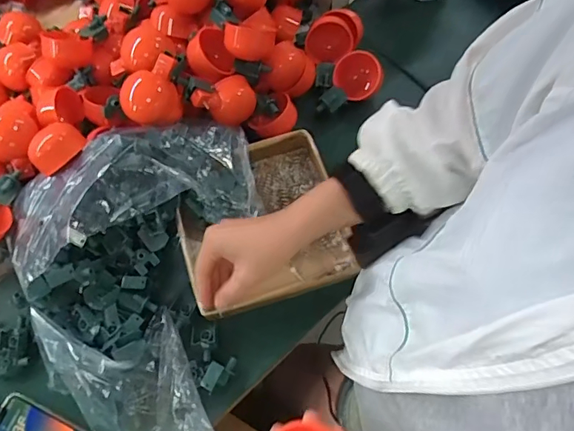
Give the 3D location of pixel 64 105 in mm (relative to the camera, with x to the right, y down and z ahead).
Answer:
(-293, -144, 605)

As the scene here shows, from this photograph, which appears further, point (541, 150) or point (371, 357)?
point (371, 357)

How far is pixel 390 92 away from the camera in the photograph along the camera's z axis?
663 millimetres

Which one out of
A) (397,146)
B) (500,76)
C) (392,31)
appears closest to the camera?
(500,76)

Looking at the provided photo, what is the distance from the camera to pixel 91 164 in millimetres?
497

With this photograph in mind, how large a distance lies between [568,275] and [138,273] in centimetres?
45.3

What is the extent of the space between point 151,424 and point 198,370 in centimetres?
7.2

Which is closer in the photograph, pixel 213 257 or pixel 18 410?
pixel 213 257

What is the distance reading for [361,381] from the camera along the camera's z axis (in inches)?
18.36

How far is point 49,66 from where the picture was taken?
0.597 m

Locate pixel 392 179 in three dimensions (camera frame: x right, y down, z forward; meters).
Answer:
(0.088, -0.031, 0.417)

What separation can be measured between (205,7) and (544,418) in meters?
0.556

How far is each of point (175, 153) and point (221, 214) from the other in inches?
3.44

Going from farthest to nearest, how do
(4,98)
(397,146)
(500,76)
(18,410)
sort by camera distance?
1. (4,98)
2. (18,410)
3. (397,146)
4. (500,76)

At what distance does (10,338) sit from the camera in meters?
0.543

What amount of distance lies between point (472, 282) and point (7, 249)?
1.689 feet

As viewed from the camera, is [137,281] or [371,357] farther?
[137,281]

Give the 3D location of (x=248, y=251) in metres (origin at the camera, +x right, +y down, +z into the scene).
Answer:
(-0.036, 0.032, 0.428)

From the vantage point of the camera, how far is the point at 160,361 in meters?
0.523

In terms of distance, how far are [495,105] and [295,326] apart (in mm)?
347

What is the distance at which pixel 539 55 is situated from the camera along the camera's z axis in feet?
0.955

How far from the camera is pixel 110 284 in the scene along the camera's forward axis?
1.836 feet

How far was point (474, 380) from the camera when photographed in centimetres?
29.4
